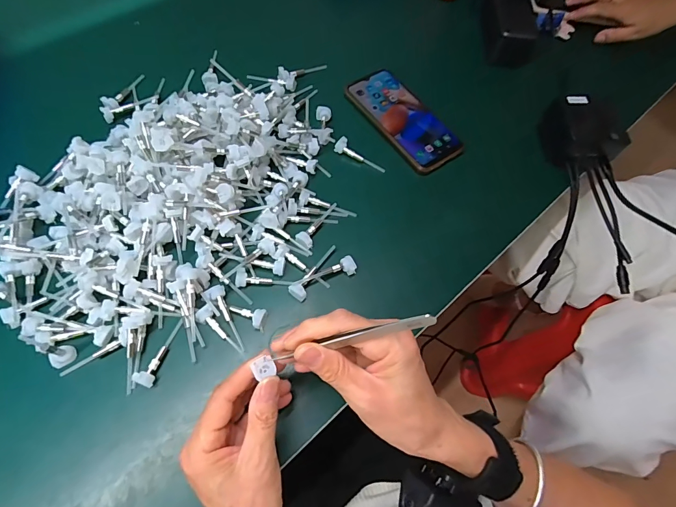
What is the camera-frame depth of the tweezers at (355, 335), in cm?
24.8
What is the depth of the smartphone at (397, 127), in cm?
47.4
